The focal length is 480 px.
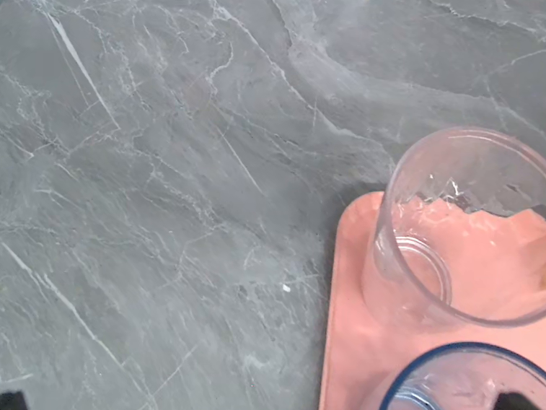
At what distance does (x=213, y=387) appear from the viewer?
326 mm

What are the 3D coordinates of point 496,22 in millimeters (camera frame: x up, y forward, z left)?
(154, 419, -199)

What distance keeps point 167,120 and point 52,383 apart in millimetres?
190

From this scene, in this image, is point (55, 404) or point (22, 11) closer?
point (55, 404)

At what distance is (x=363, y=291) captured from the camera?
341 millimetres

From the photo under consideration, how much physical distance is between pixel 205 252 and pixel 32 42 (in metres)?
0.237

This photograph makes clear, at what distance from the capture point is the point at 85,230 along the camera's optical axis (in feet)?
1.179

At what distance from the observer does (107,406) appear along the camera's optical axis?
32.3 centimetres

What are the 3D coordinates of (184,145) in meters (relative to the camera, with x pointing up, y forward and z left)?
(0.046, 0.381, 0.071)

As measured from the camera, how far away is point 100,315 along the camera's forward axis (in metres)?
0.340

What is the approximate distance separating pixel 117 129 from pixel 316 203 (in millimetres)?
169

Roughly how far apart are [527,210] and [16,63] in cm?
39.8

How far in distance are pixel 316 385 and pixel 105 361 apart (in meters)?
0.139

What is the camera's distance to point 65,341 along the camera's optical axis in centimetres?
33.6

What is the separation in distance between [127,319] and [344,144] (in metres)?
0.198

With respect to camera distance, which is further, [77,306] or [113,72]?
[113,72]

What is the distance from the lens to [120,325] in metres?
0.339

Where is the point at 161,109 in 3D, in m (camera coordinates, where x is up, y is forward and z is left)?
(0.075, 0.391, 0.093)

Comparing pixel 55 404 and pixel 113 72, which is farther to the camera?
pixel 113 72

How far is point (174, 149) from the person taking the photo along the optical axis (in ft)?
1.248

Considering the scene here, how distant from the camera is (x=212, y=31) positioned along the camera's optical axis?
41.7 centimetres
